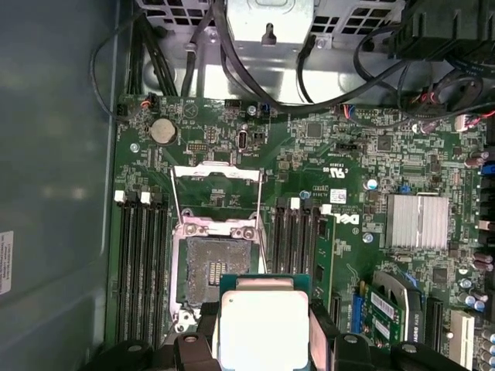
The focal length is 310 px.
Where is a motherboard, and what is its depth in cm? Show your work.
Location: (229, 185)
Edges: (111, 217), (478, 240)
Span in pixels = sqrt((478 - 111)^2 + (240 - 217)^2) = 368 px
Physical span: about 30.1 cm
Distance from the camera = focal length * physical span / span in pixels = 310 * 30.1 / 368 = 25.4 cm
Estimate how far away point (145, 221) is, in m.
0.25
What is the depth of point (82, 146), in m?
0.21
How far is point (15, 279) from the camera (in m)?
0.15
